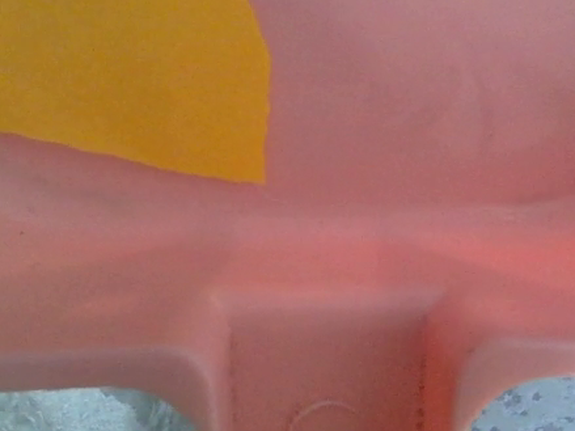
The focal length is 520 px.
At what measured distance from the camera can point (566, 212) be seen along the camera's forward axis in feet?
0.23

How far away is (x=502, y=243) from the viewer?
0.218 ft

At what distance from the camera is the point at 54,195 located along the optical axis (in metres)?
0.07

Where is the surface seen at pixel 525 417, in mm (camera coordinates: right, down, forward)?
(369, 312, 750)

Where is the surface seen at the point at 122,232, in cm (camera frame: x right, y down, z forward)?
(-2.2, 0.2, 7.1)

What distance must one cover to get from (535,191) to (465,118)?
0.048 feet

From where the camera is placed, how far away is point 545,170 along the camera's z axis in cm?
7.3

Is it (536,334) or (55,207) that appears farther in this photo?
(55,207)

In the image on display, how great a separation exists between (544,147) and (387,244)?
29 mm

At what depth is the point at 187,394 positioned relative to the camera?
51mm

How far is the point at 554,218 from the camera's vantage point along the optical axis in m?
0.07

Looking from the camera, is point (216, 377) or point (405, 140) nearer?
point (216, 377)

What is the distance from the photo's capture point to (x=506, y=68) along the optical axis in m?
0.07

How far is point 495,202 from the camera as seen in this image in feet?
0.24

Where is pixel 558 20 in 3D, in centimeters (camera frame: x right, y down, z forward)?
(3.8, -2.7, 7.1)

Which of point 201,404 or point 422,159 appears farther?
point 422,159

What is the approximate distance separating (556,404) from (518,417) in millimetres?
61

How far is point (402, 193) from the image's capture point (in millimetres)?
74

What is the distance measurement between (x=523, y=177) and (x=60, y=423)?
0.46 m
